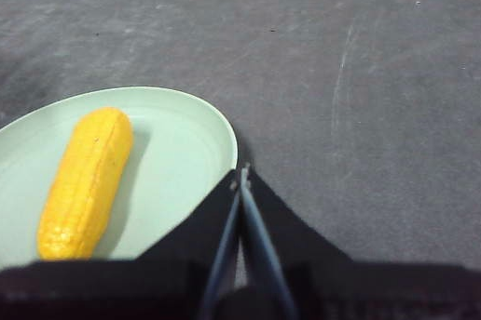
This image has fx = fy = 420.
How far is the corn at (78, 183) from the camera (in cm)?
25.7
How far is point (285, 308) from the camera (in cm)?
7.2
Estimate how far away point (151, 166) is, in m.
0.317
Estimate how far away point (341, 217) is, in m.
0.269
